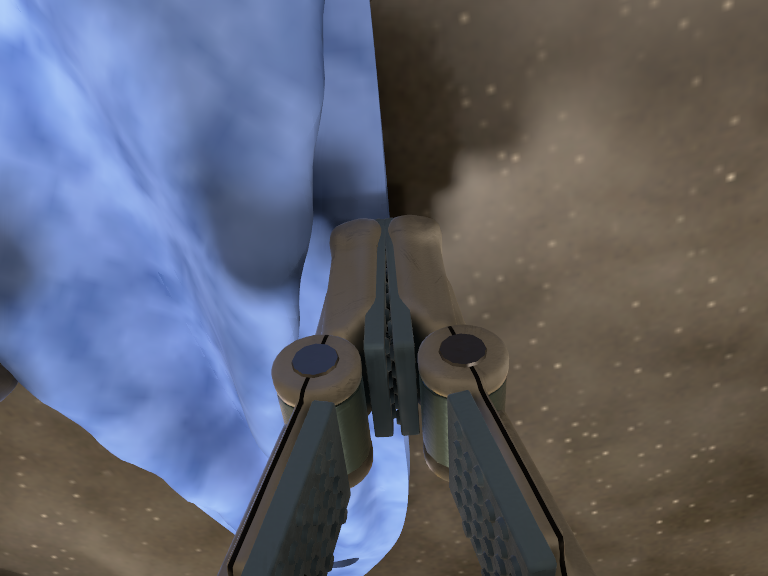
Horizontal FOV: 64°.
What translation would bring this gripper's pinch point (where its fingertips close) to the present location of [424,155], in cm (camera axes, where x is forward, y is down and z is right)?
(1.4, -3.4, 0.9)

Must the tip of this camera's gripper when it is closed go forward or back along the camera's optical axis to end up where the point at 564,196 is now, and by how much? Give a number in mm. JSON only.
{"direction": "forward", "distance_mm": 21}

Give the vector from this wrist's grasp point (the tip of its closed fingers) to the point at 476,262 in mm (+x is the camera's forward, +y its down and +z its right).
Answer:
(33, -9, 24)

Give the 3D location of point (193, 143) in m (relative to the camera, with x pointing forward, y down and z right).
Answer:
(0.121, -0.028, -0.037)

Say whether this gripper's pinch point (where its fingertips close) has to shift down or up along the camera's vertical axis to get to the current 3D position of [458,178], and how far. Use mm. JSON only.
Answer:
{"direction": "up", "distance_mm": 29}

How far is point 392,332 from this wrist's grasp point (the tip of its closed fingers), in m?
0.029

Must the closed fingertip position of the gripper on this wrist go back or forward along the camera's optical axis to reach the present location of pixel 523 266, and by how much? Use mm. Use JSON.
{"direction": "forward", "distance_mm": 34}

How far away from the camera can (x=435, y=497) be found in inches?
9.12

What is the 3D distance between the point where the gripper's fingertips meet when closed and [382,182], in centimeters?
3.0

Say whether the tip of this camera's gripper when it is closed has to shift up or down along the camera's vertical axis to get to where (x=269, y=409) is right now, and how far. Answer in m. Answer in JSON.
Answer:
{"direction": "down", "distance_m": 0.028}

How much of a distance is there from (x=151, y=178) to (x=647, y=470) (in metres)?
0.194

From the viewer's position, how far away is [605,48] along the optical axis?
13.6 cm

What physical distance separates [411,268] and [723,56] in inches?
3.42

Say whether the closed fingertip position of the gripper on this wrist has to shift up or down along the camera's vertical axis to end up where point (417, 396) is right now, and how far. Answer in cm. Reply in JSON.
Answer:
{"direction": "down", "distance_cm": 1.8}

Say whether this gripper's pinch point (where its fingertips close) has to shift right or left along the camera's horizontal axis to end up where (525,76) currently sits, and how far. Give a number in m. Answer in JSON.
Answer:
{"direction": "right", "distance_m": 0.031}

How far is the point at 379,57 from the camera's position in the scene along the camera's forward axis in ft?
0.449

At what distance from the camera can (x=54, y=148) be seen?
0.455ft

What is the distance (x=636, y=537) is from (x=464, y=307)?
143 millimetres

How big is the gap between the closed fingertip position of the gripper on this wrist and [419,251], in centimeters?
1.5

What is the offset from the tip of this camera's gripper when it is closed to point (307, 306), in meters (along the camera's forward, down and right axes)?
(0.035, 0.004, -0.023)
